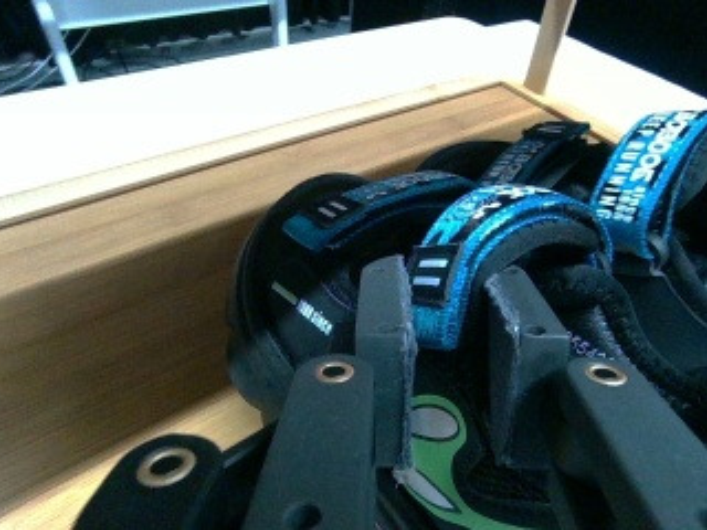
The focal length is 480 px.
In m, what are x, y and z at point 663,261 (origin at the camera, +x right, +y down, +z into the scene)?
(0.074, -0.001, 0.108)

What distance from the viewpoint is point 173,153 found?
0.966 feet

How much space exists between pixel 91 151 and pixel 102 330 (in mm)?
154

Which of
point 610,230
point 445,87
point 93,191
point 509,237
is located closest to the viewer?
point 509,237

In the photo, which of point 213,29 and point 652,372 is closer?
point 652,372

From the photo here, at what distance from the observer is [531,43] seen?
46.4 cm

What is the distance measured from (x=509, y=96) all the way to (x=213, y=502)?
0.38 metres

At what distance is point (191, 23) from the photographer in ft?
6.97

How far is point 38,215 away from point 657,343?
0.27 m

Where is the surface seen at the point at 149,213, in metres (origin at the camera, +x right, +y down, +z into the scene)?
(-0.104, -0.027, 0.257)

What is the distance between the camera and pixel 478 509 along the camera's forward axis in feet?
0.29

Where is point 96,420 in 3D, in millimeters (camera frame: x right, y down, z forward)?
(-89, 54, 175)

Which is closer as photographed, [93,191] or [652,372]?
[652,372]

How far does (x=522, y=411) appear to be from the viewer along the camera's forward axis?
7.4 centimetres

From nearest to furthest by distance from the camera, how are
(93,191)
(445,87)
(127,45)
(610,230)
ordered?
(610,230)
(93,191)
(445,87)
(127,45)

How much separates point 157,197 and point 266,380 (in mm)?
174

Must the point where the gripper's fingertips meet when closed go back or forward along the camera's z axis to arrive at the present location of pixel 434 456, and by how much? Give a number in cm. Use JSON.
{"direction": "back", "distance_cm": 2.0}

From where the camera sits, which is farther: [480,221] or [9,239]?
[9,239]

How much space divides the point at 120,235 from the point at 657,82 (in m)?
0.45

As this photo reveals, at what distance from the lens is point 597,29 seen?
0.55 m

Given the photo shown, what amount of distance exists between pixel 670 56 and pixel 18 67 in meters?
2.19

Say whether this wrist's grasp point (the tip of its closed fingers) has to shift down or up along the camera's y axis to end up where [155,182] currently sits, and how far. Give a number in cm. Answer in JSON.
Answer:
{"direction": "up", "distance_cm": 5.3}

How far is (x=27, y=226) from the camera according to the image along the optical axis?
9.73 inches

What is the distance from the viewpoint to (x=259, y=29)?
2216 millimetres

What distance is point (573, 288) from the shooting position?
0.321ft

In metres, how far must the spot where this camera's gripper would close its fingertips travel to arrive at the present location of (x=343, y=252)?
0.03

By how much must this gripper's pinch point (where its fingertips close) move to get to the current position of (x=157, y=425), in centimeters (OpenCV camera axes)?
(-8.8, 4.9, 6.2)
